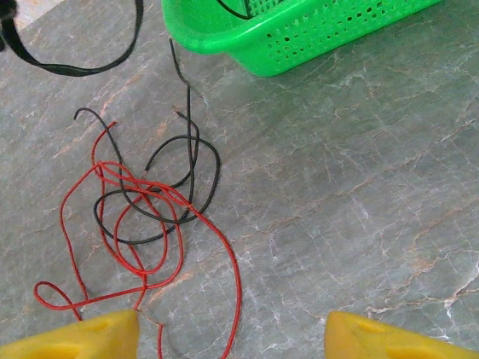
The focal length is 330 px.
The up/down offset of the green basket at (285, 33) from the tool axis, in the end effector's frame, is 8cm up.
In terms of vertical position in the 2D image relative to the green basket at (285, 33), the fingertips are further down.
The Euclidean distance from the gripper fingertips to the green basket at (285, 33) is 23cm.
